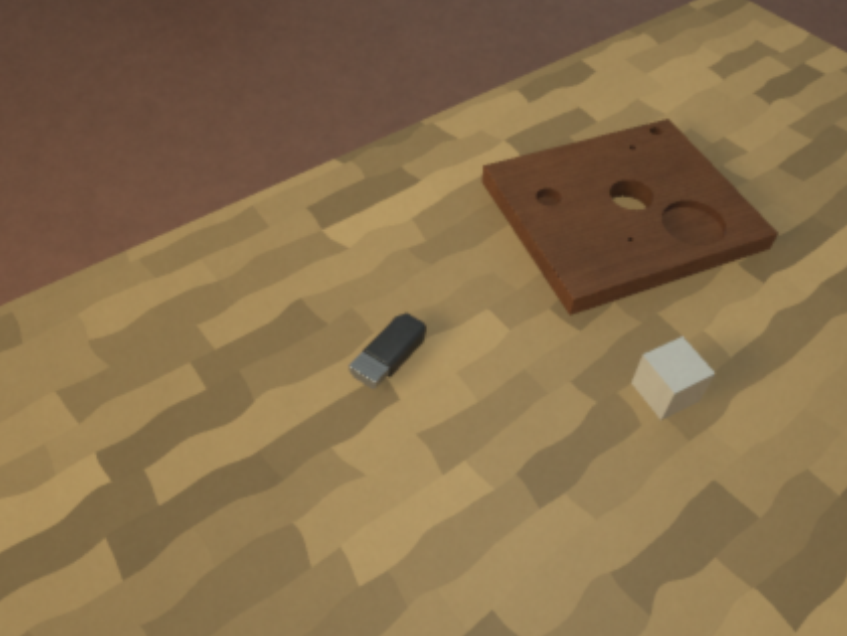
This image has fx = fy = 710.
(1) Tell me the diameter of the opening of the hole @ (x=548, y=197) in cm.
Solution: 2
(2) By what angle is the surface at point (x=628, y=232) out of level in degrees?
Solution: 0
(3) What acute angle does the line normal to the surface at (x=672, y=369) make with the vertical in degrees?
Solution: 1
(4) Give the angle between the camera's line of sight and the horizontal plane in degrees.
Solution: 52
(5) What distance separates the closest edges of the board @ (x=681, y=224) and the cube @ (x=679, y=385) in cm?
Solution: 6
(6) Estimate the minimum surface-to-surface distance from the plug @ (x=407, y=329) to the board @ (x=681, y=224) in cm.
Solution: 9
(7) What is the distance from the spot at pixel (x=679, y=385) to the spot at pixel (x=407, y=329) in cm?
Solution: 16
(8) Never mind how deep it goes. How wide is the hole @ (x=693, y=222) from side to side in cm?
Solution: 4
